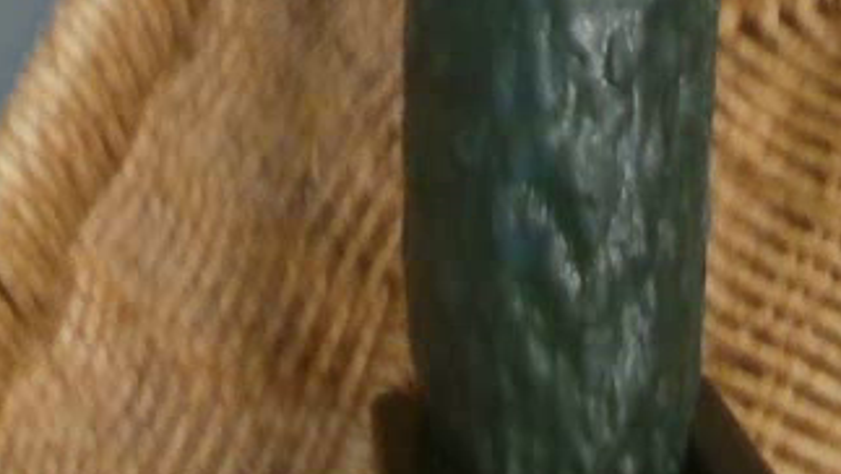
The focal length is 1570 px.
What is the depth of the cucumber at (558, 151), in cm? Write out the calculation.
Actual span ≈ 3.0 cm
Edges: (405, 144), (707, 158)
Apparent span = sqrt((707 - 405)^2 + (158 - 144)^2) = 302 px
Depth = focal length * actual span / apparent span = 1570 * 3.0 / 302 = 15.6 cm
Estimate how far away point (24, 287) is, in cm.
20.9
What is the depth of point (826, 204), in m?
0.253
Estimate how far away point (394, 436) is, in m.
0.165
